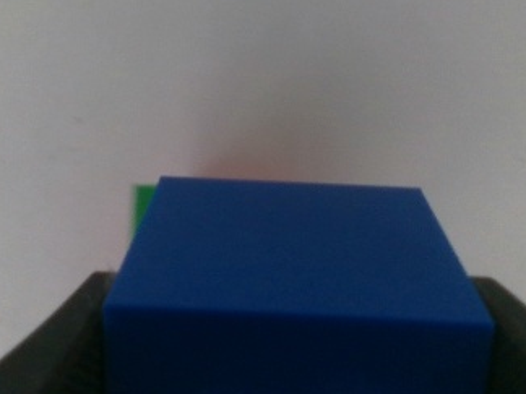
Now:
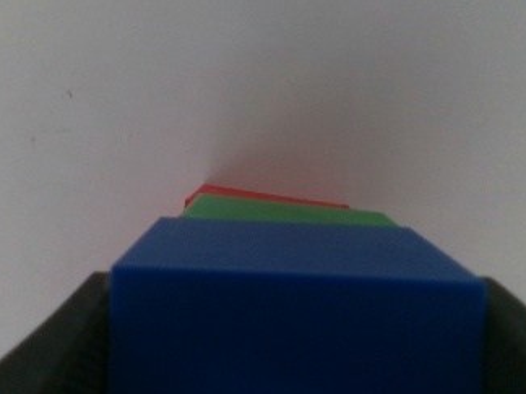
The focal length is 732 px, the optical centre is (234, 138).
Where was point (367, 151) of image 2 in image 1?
[316, 157]
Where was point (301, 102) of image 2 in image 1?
[261, 121]
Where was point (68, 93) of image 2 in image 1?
[79, 122]
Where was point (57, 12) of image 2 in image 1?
[69, 60]
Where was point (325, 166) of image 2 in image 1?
[282, 170]
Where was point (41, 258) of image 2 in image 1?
[61, 252]
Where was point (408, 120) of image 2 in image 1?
[347, 131]
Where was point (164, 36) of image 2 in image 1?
[152, 74]
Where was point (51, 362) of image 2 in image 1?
on the gripper
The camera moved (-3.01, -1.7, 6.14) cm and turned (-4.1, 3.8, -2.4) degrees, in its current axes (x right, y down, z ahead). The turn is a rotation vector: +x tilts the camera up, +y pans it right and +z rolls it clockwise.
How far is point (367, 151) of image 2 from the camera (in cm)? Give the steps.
Match in image 1: (316, 157)
Lens distortion: small
Corrected for the turn = (316, 157) rotated by (4.1, -3.8, 2.4) degrees = (267, 107)
Disparity in x = 267 - 367 = -100 px
Pixels from centre = 267 - 234 = 33 px
Depth = (focal length * move right - pixels from centre * move ahead) / disparity = (732 * (-3.01) - 33 * 6.14) / (-100) = (-2203.32 - 202.62) / (-100) = -2405.94 / (-100) = 24.1 cm
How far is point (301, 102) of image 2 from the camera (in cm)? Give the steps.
Match in image 1: (261, 121)
Lens distortion: small
Corrected for the turn = (261, 121) rotated by (4.1, -3.8, 2.4) degrees = (214, 69)
Disparity in x = 214 - 301 = -87 px
Pixels from centre = 214 - 234 = -20 px
Depth = (focal length * move right - pixels from centre * move ahead) / disparity = (732 * (-3.01) - (-20) * 6.14) / (-87) = (-2203.32 - (-122.8)) / (-87) = -2080.52 / (-87) = 23.9 cm
